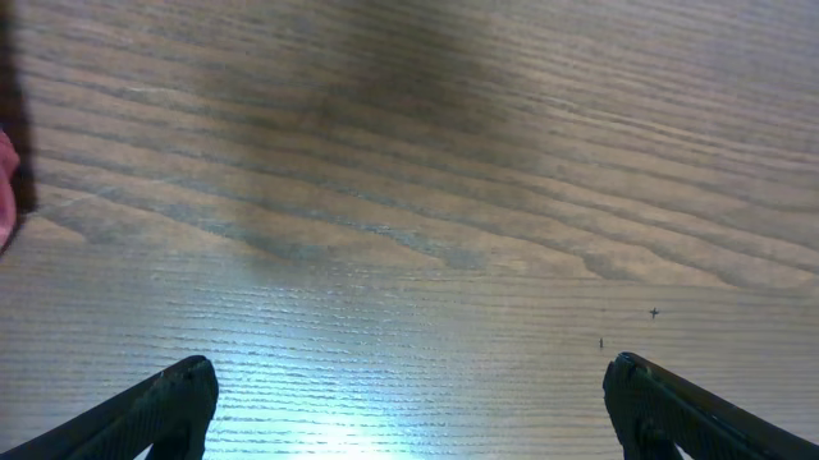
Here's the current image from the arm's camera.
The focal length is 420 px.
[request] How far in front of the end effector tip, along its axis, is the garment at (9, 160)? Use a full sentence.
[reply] The remaining forward travel before the fingers are even with the garment at (9, 160) is 8.7 cm.
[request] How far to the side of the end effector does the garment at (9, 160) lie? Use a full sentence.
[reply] The left/right gap between the gripper fingers and the garment at (9, 160) measures 15.8 cm to the left.
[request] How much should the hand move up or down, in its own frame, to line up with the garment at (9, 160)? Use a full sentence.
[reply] The up/down move of the end effector in its own frame that lines it up with the garment at (9, 160) is 2.6 cm up.
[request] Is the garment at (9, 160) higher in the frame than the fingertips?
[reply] Yes.
